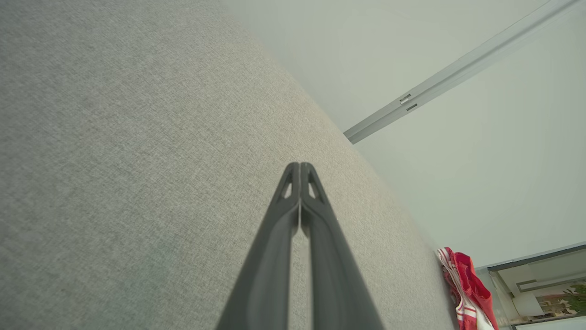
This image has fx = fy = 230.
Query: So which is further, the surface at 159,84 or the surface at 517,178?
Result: The surface at 517,178
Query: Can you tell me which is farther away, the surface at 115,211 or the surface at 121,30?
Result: The surface at 121,30
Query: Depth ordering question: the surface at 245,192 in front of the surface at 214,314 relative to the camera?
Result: Nope
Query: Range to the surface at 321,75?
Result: Approx. 71.6 centimeters
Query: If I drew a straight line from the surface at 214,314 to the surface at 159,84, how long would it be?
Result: Approx. 18.7 centimeters
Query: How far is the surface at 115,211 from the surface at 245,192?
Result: Approx. 9.6 centimeters
